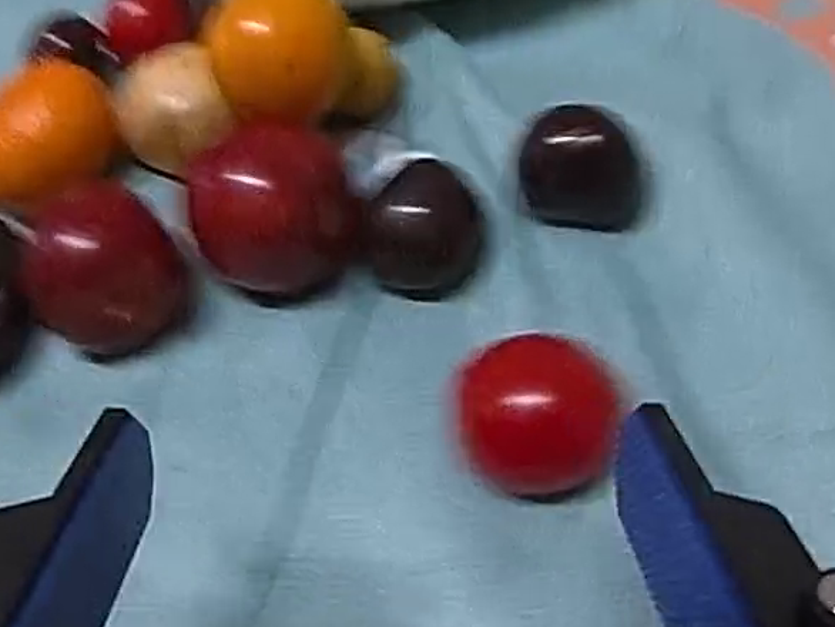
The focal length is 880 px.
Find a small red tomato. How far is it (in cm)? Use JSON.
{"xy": [536, 416], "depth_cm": 15.6}
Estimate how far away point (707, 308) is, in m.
0.19
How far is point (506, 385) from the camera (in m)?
0.16
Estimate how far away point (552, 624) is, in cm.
14.4
